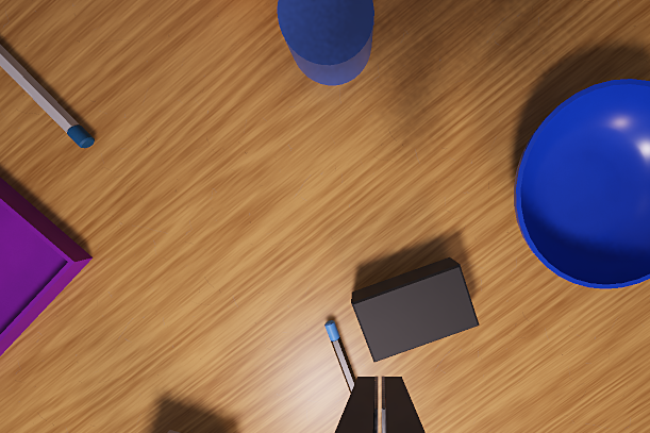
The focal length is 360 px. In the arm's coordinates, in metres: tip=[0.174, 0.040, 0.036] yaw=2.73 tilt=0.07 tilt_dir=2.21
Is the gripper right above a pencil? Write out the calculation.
Pencil: at (349, 377)
Spot straight below the gripper: (370, 308)
Error right in the picture ≈ -0.015 m
Error up in the picture ≈ -0.060 m
Picture right, in the arm's axes = (cos(yaw), sin(yaw)) = (cos(2.73), sin(2.73)) = (-0.916, 0.400)
Picture up, in the arm's axes = (-sin(yaw), cos(yaw)) = (-0.400, -0.916)
Move = error right × picture right + error up × picture up = -0.015 × (-0.916, 0.400) + (-0.060) × (-0.400, -0.916) = (0.038, 0.049) m
Target = tip + move = (0.174, 0.040) + (0.038, 0.049) = (0.212, 0.089) m
Distance to move = √(0.038² + 0.049²) = 0.062 m
Lined up (within 0.02 m)? 0.062 ≥ 0.02, so no
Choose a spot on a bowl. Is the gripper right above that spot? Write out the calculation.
Bowl: at (616, 183)
Spot straight below the gripper: (370, 308)
Error right in the picture ≈ 0.179 m
Error up in the picture ≈ 0.080 m
Picture right, in the arm's axes = (cos(yaw), sin(yaw)) = (cos(2.73), sin(2.73)) = (-0.916, 0.400)
Picture up, in the arm's axes = (-sin(yaw), cos(yaw)) = (-0.400, -0.916)
Move = error right × picture right + error up × picture up = 0.179 × (-0.916, 0.400) + 0.080 × (-0.400, -0.916) = (-0.196, -0.002) m
Target = tip + move = (0.174, 0.040) + (-0.196, -0.002) = (-0.022, 0.038) m
Distance to move = √((-0.196)² + (-0.002)²) = 0.196 m
Lined up (within 0.02 m)? 0.196 ≥ 0.02, so no
